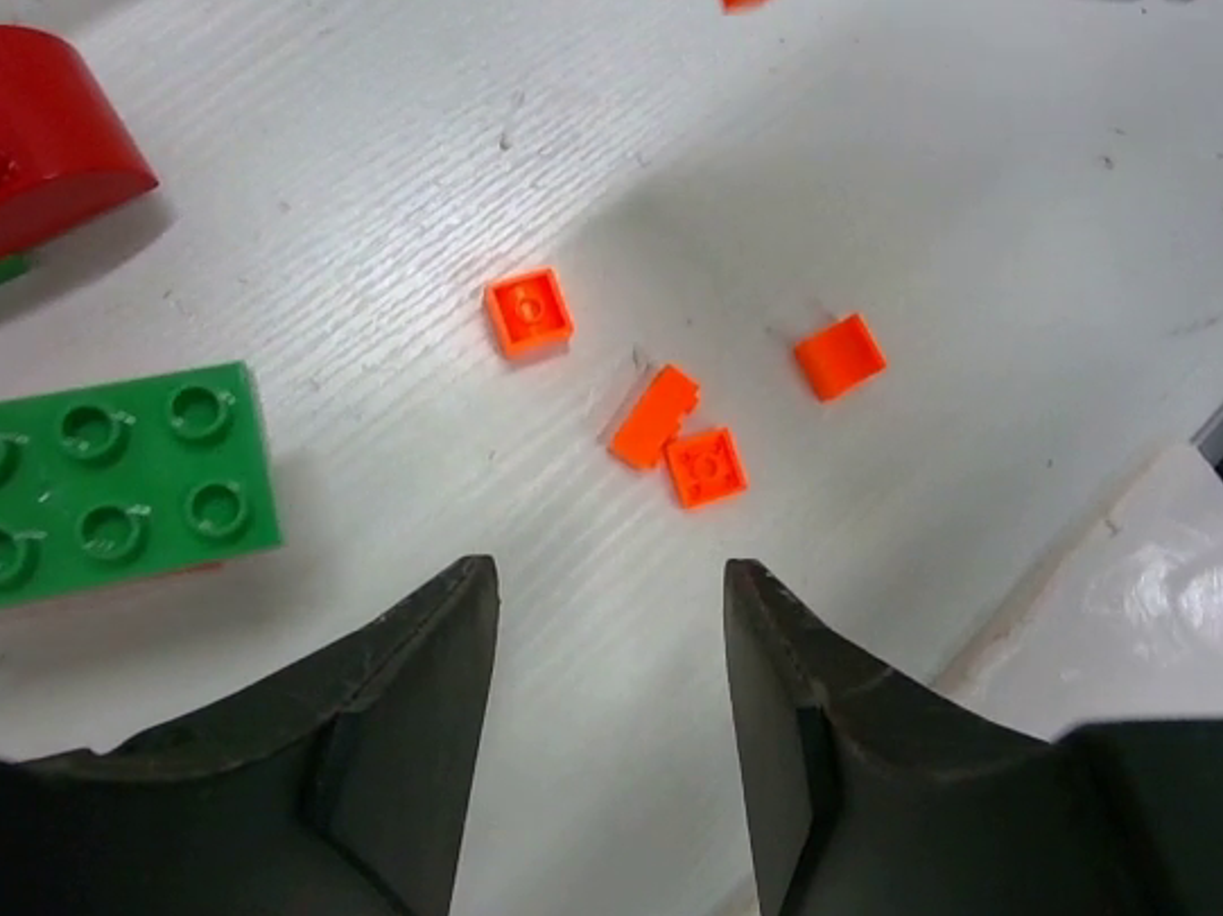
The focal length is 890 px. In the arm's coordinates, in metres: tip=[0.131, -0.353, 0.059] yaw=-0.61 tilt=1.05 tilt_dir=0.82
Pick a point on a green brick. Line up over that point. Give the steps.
Green brick: pixel (98, 485)
Spot straight below the gripper: (576, 585)
Offset right in the image ≈ -0.083 m
Offset up in the image ≈ 0.015 m
Image right, in the arm's axes = (cos(yaw), sin(yaw)) = (cos(-0.61), sin(-0.61)) = (0.820, -0.573)
Image up, in the arm's axes = (-sin(yaw), cos(yaw)) = (0.573, 0.820)
Move = offset right × image right + offset up × image up = -0.083 × (0.820, -0.573) + 0.015 × (0.573, 0.820) = (-0.059, 0.060) m
New position = tip + move = (0.131, -0.353) + (-0.059, 0.060) = (0.072, -0.293) m
Length of the move = √((-0.059)² + 0.060²) = 0.084 m
Lined up to begin with (within 0.02 m)? 0.084 ≥ 0.02, so no
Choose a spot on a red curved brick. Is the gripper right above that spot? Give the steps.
Red curved brick: pixel (19, 152)
Spot straight below the gripper: (576, 585)
Offset right in the image ≈ -0.107 m
Offset up in the image ≈ 0.079 m
Image right, in the arm's axes = (cos(yaw), sin(yaw)) = (cos(-0.61), sin(-0.61)) = (0.820, -0.573)
Image up, in the arm's axes = (-sin(yaw), cos(yaw)) = (0.573, 0.820)
Move = offset right × image right + offset up × image up = -0.107 × (0.820, -0.573) + 0.079 × (0.573, 0.820) = (-0.042, 0.126) m
New position = tip + move = (0.131, -0.353) + (-0.042, 0.126) = (0.089, -0.227) m
Length of the move = √((-0.042)² + 0.126²) = 0.133 m
Lined up (within 0.02 m)? 0.133 ≥ 0.02, so no
